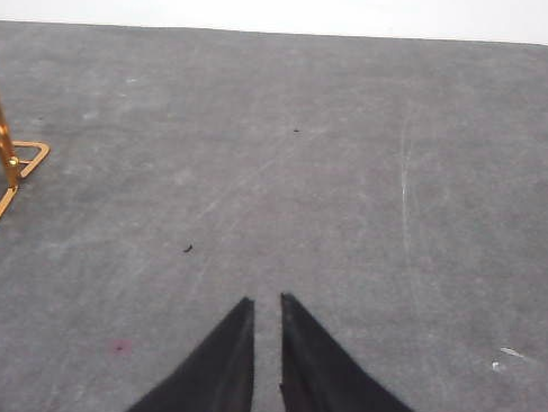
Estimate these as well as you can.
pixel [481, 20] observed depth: 26.7 inches
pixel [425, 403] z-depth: 9.3 inches
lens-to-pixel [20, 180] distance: 14.2 inches
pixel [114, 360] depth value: 9.7 inches
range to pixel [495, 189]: 15.2 inches
